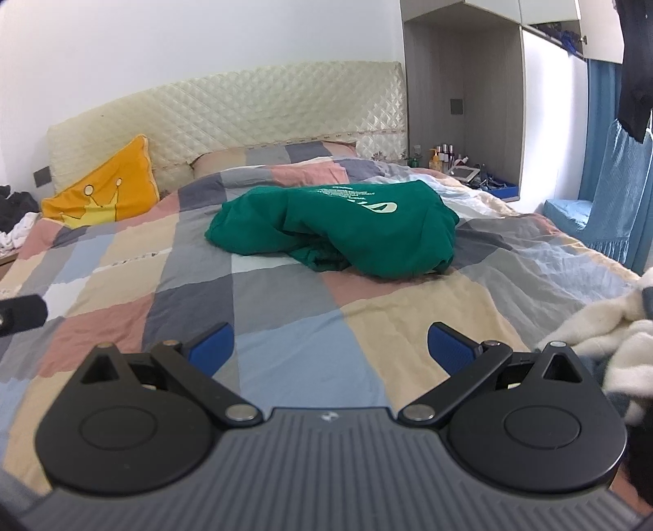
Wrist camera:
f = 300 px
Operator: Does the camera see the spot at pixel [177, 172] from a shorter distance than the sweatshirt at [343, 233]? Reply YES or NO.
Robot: NO.
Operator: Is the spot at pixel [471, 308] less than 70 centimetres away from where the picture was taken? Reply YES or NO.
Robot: YES.
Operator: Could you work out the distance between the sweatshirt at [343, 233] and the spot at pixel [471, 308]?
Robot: About 25.7 centimetres.
